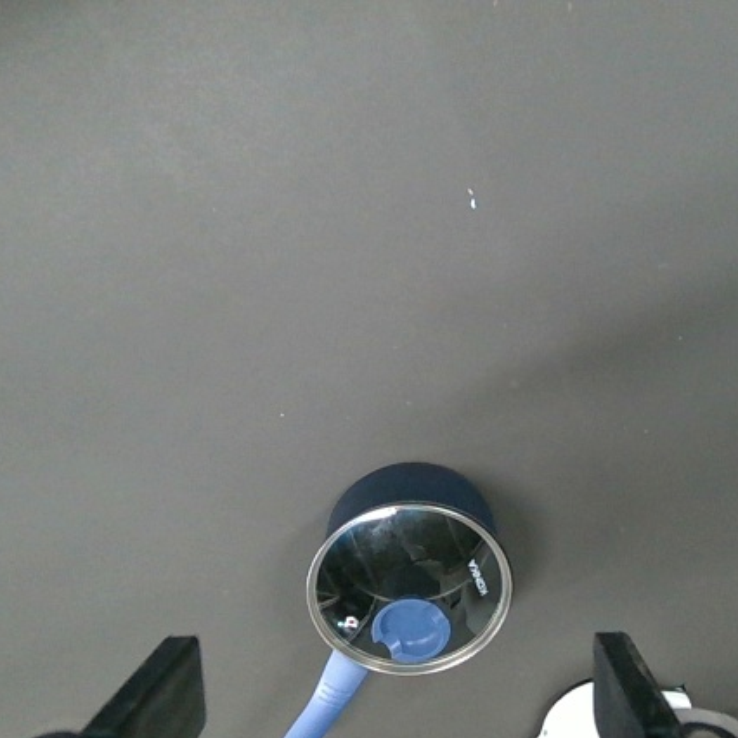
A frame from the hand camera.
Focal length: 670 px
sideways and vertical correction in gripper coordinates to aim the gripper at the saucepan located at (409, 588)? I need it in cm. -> left 1.7, down 10.6
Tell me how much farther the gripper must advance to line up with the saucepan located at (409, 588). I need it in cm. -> 37.5
